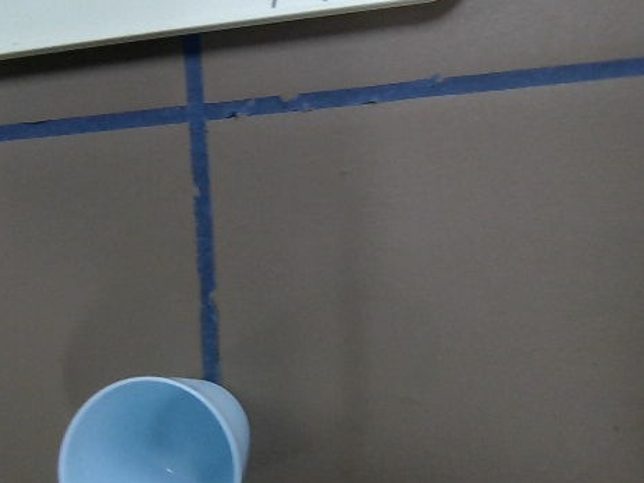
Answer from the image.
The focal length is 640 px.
(1) Depth reading at the spot at pixel column 402, row 262 in centimeters? Return JSON.
Solution: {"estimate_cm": 34.4}
(2) What is the Euclidean distance between the spot at pixel column 81, row 322 and the spot at pixel column 402, row 262 in centimeters? Return JSON.
Solution: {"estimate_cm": 18.0}
(3) Judging from the image, how far is the spot at pixel column 230, row 41 from the spot at pixel column 490, row 348 in centimeters? Return JSON.
Solution: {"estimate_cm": 21.9}
(4) I want to know how far the spot at pixel column 490, row 348 is from the camera. Use centimeters. Return JSON.
Solution: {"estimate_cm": 33.8}
(5) Given 70cm, is the spot at pixel column 81, row 322 nearer the camera than that? Return JSON.
Solution: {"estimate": true}
(6) Quick one: depth of the spot at pixel column 230, row 41 in centimeters? Return JSON.
Solution: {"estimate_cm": 36.1}
